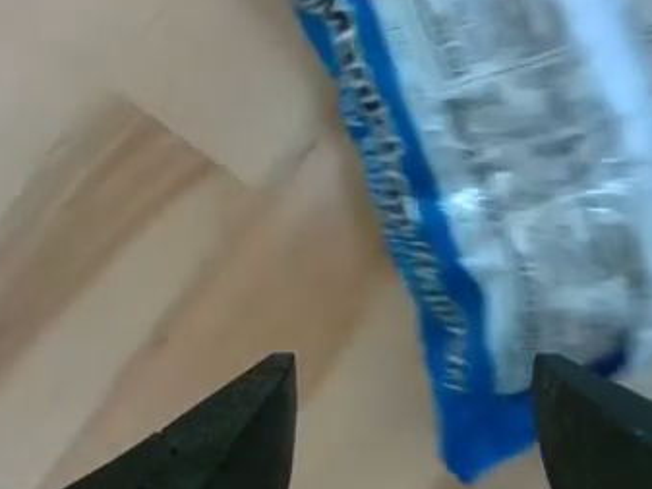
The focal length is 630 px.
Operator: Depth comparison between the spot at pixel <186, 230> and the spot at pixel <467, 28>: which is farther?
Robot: spot at pixel <186, 230>
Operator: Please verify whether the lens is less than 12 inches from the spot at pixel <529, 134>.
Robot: Yes.
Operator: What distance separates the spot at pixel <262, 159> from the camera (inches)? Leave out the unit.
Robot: 6
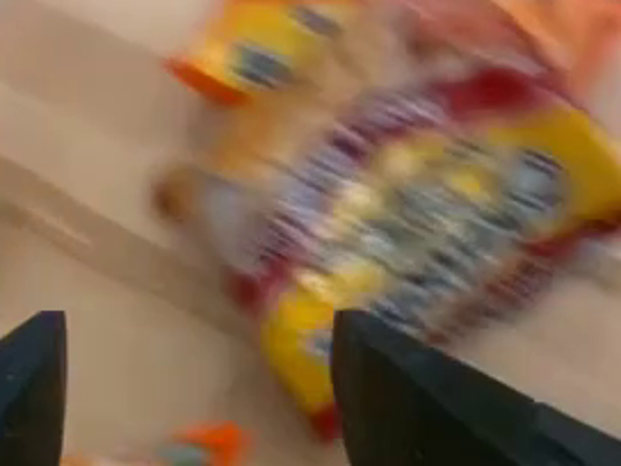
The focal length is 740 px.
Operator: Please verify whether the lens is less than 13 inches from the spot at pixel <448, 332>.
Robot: Yes.
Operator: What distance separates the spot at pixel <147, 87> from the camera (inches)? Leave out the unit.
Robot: 11
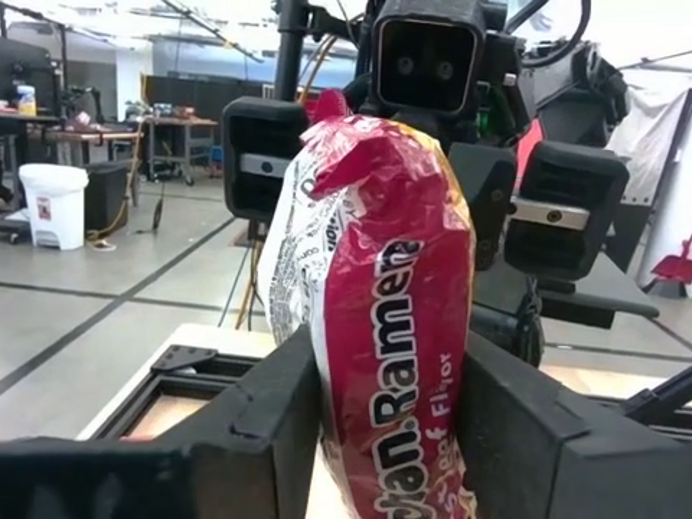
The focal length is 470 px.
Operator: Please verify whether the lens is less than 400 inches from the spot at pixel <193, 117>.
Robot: Yes.
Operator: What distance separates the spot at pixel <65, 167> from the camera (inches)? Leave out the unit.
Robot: 138
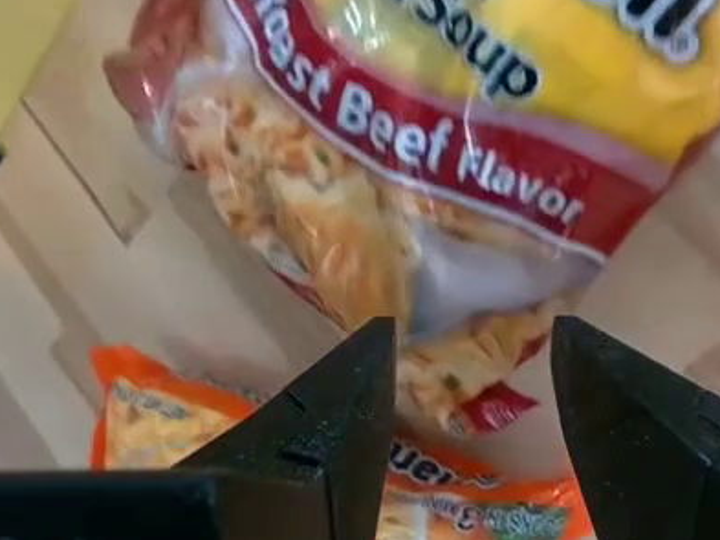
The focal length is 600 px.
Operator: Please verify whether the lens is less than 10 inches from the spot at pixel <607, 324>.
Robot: Yes.
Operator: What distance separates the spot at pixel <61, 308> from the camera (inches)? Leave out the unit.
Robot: 9
